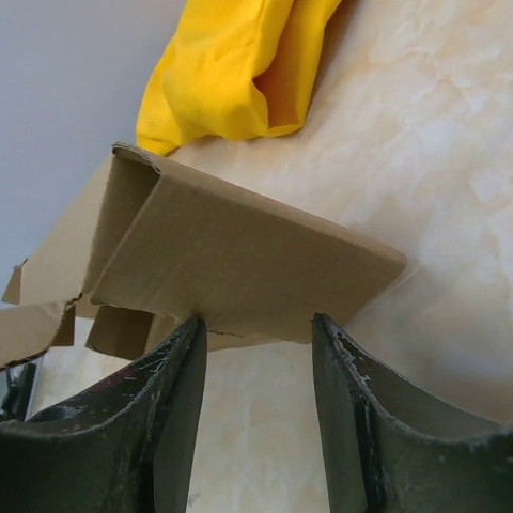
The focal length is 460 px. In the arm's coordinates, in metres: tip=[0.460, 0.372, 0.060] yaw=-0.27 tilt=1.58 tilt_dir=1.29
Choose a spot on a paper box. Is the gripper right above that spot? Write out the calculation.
Paper box: pixel (169, 246)
Spot straight below the gripper: (259, 323)
Error right in the image: about 0.011 m (measured in the arm's xy plane; from this camera angle, the point appears left of the landing spot)
Error up in the image: about 0.000 m
Image right, in the arm's axes = (cos(yaw), sin(yaw)) = (cos(-0.27), sin(-0.27)) = (0.964, -0.267)
Image up, in the arm's axes = (-sin(yaw), cos(yaw)) = (0.267, 0.964)
Move = error right * image right + error up * image up = 0.011 * (0.964, -0.267) + 0.000 * (0.267, 0.964) = (0.011, -0.003) m
Target = tip + move = (0.460, 0.372) + (0.011, -0.003) = (0.471, 0.369) m
Distance to move = sqrt(0.011^2 + (-0.003)^2) = 0.011 m
Lined up (within 0.02 m)? 0.011 < 0.02, so yes
